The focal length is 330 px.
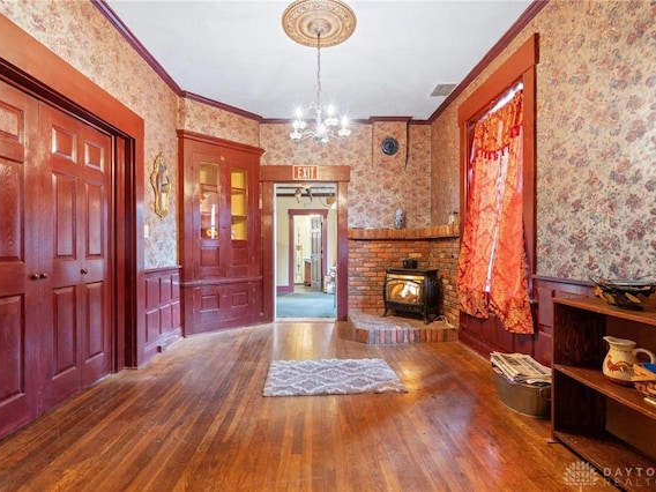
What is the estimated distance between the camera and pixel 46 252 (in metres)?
2.21

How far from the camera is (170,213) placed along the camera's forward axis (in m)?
3.91

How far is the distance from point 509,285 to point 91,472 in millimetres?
3095

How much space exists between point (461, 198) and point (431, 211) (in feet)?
3.62

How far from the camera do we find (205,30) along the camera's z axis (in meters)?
2.93

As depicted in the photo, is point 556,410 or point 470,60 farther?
point 470,60

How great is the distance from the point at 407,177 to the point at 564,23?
2.74m

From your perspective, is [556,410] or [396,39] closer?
[556,410]

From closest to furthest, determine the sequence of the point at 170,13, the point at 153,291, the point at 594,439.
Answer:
the point at 594,439, the point at 170,13, the point at 153,291

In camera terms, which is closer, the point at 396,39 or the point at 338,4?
the point at 338,4

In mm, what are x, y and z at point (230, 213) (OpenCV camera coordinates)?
(-1347, -453, 4558)

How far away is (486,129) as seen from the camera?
11.3 ft

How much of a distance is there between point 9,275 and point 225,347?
84.9 inches

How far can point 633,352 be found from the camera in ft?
5.52

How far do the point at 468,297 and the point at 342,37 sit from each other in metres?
2.83

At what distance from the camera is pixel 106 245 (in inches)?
113

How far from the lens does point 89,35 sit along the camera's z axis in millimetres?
2487

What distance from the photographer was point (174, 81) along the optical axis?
384 cm

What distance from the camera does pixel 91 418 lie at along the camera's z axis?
7.04 ft

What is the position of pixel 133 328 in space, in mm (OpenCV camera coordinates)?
(-1807, 766, 3056)

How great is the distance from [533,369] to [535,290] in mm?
632

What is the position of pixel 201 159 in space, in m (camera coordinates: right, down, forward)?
(-1.64, -1.11, 4.28)

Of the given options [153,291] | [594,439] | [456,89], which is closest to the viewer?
[594,439]
